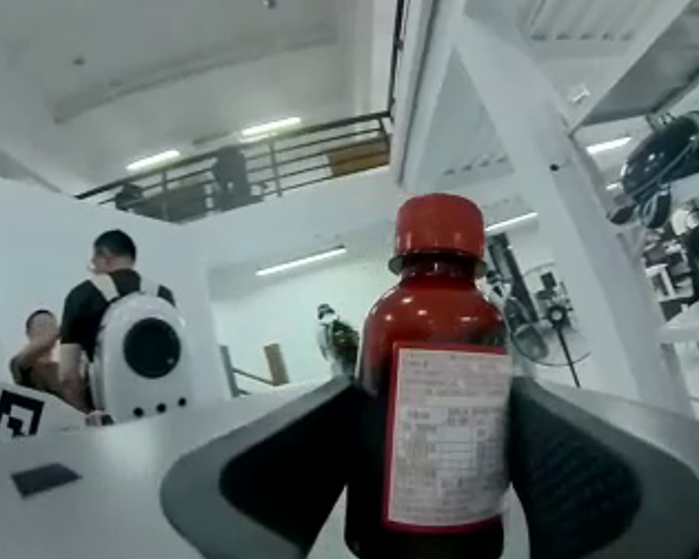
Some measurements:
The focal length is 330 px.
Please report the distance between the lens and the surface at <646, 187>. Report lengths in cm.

About 77.1cm

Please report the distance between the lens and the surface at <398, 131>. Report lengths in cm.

About 278.5cm

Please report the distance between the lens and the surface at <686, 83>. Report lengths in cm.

About 74.1cm

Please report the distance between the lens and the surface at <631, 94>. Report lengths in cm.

About 77.3cm

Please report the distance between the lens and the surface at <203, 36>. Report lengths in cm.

About 420.2cm

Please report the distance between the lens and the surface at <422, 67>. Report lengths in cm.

About 192.7cm

